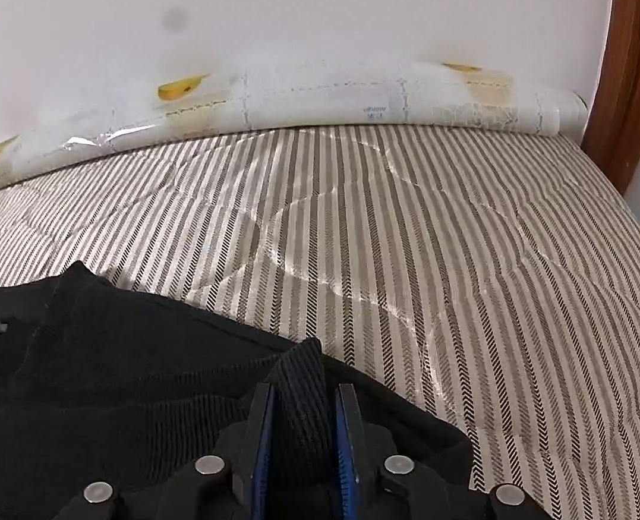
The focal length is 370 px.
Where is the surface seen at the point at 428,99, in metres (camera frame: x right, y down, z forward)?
(0.084, -0.126, 0.258)

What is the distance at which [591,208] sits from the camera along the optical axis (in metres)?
0.205

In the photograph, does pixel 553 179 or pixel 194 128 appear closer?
pixel 553 179

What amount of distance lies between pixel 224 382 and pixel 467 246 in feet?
0.443

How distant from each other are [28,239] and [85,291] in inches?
5.25

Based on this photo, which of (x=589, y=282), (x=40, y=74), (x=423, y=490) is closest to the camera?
(x=423, y=490)

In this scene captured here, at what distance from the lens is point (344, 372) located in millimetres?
129

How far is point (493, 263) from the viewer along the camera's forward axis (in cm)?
17.3

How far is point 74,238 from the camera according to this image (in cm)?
20.7

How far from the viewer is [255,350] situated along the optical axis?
0.446 feet

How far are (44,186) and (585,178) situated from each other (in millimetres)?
461

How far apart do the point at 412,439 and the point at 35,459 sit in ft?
0.480

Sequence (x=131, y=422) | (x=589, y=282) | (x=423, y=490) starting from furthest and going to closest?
(x=589, y=282) > (x=131, y=422) > (x=423, y=490)

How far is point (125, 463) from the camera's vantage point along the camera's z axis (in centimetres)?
10.2

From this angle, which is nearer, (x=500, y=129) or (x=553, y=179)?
(x=553, y=179)

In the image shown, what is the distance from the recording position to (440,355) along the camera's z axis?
0.459 ft

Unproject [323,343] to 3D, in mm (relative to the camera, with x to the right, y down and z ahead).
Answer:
(2, 34, 146)

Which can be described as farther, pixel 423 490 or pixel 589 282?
pixel 589 282

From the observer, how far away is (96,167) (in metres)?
0.272

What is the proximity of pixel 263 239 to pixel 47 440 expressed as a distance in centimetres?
14.2

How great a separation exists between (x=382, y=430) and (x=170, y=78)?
0.329 metres

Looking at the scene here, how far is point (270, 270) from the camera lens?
17.5cm

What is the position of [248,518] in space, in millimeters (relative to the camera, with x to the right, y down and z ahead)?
(-14, 49, 57)
